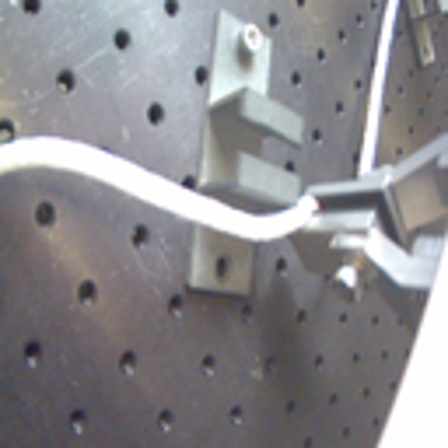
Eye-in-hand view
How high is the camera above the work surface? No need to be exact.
about 121 millimeters
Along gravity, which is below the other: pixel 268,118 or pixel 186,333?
pixel 186,333
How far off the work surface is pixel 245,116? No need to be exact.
about 27 millimeters
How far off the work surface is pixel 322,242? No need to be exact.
about 39 millimeters
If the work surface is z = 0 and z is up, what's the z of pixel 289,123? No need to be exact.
about 28 millimeters
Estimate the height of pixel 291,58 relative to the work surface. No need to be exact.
about 0 millimeters
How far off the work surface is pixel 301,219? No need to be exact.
about 32 millimeters
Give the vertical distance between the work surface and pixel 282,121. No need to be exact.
about 28 millimeters
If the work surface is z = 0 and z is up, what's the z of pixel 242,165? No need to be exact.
about 28 millimeters
